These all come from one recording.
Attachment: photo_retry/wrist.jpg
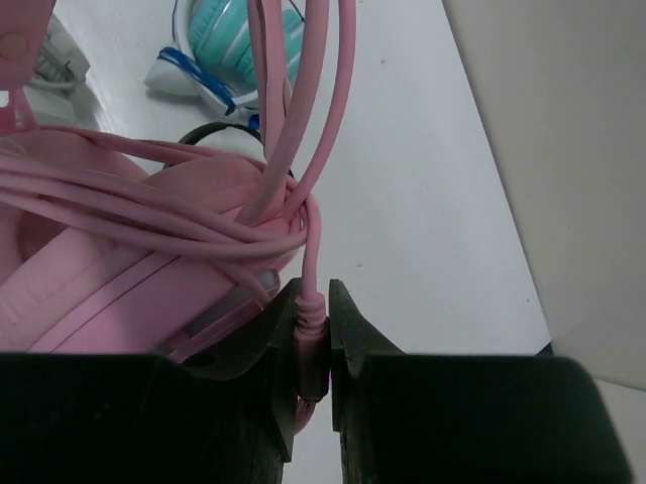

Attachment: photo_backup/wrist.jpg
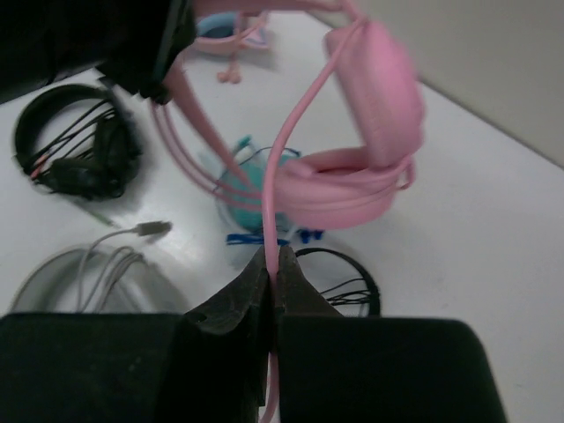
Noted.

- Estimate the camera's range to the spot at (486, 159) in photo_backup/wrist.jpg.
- 23.2 inches
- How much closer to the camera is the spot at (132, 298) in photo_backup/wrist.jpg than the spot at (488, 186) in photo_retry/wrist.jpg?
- 9.5 inches
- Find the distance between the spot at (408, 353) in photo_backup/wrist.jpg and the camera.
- 1.2 inches
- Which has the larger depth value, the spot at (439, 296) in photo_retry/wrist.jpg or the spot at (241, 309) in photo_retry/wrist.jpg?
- The spot at (439, 296) in photo_retry/wrist.jpg
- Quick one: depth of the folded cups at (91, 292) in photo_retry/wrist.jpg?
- 5.1 inches
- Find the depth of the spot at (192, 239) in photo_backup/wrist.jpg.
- 19.7 inches
